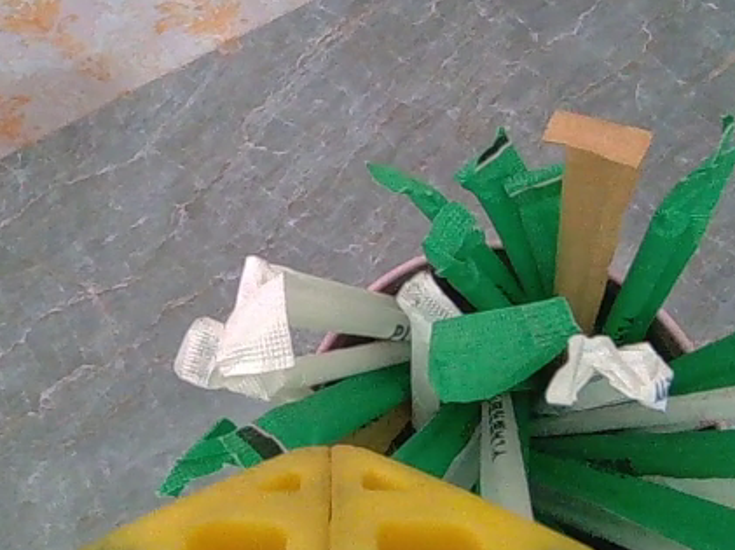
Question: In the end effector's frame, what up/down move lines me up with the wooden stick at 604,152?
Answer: Up 3.7 cm.

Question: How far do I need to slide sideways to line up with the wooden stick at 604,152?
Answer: Right 4.0 cm.

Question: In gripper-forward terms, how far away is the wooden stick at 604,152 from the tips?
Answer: Roughly 2.9 cm.

